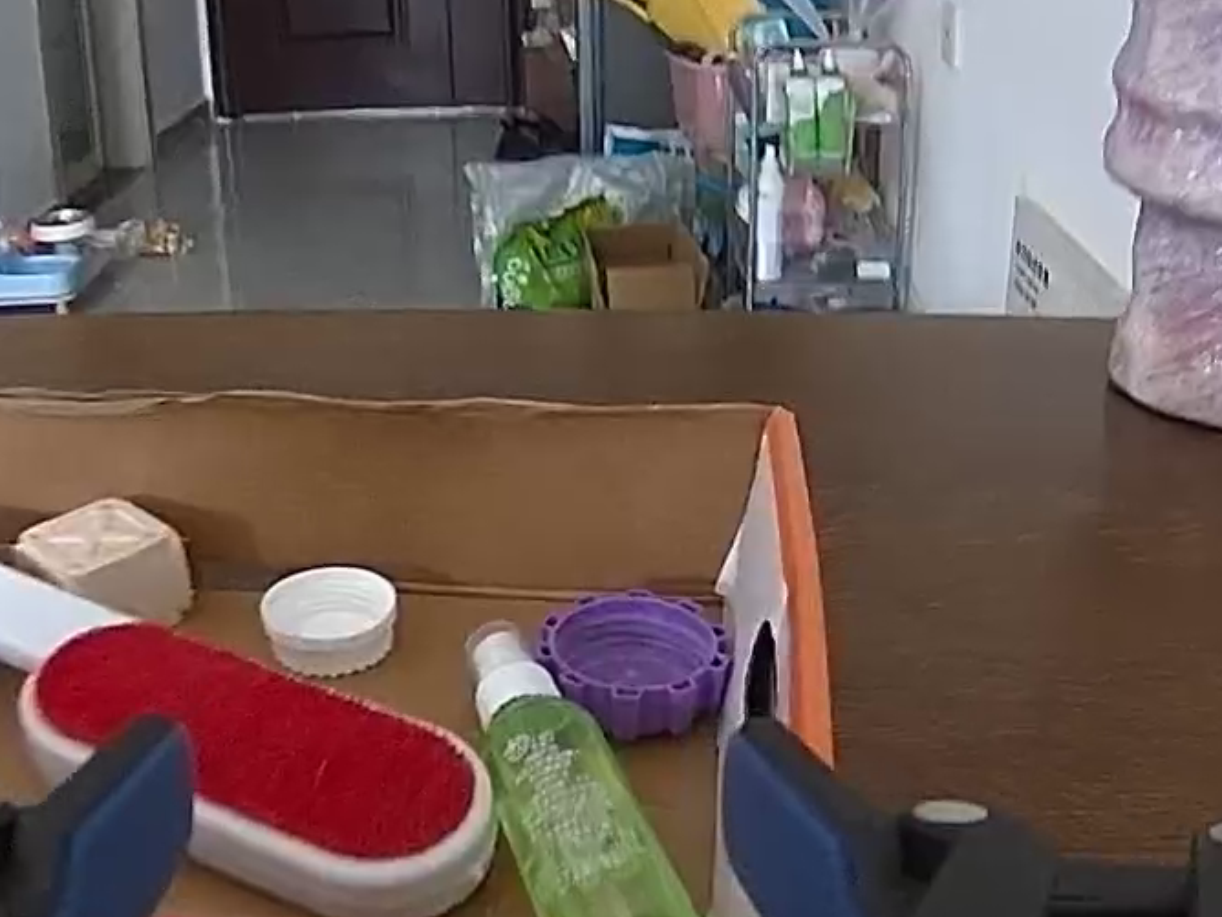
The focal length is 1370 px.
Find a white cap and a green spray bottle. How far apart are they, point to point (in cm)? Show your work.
White cap: pixel (332, 619), depth: about 39.6 cm
Green spray bottle: pixel (578, 817), depth: about 29.2 cm
Offset in the image plane: about 7.0 cm
Depth offset = 39.6 - 29.2 = 10.4 cm
Distance = sqrt(offset in the image plane^2 + depth offset^2) = sqrt(7.0^2 + 10.4^2) = 12.5 cm
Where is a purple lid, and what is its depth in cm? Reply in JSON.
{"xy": [628, 661], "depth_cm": 36.3}
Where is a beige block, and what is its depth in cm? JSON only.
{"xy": [107, 555], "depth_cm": 40.1}
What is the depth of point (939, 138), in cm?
184.0
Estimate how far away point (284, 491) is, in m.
0.43
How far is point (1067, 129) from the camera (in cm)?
134.1
